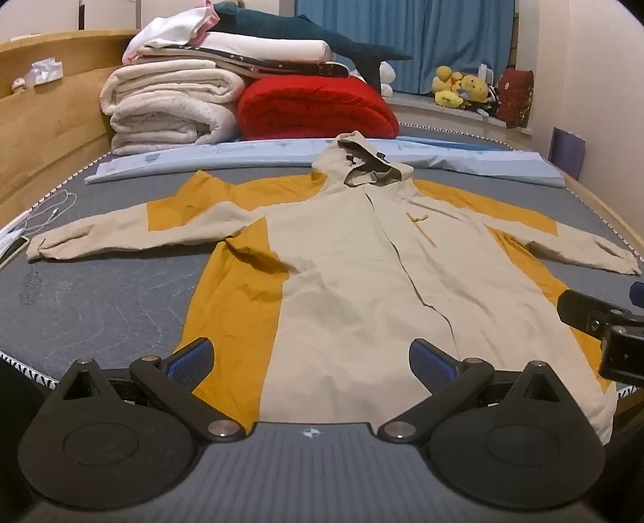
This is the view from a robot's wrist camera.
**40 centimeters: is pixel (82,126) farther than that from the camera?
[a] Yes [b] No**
a

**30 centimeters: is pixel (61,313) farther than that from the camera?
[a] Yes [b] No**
a

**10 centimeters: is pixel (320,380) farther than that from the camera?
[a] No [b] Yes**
b

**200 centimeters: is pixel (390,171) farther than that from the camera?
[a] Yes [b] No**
b

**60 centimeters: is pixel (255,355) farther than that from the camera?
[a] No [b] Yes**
a

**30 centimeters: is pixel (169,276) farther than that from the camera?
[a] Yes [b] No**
a

